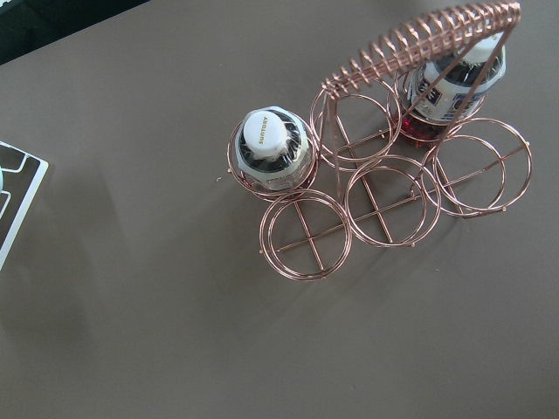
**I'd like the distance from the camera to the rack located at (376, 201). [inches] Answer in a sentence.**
The rack located at (376, 201) appears at a camera distance of 19.2 in.

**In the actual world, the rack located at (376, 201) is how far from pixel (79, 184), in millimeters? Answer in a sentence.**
The segment joining the rack located at (376, 201) and pixel (79, 184) has a length of 383 mm.

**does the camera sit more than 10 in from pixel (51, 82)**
yes

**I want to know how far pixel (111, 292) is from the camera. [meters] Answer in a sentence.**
Looking through the camera, pixel (111, 292) is about 0.515 m away.

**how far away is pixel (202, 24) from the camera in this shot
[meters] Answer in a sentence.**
Pixel (202, 24) has a depth from the camera of 0.538 m.

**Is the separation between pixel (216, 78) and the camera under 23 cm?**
no

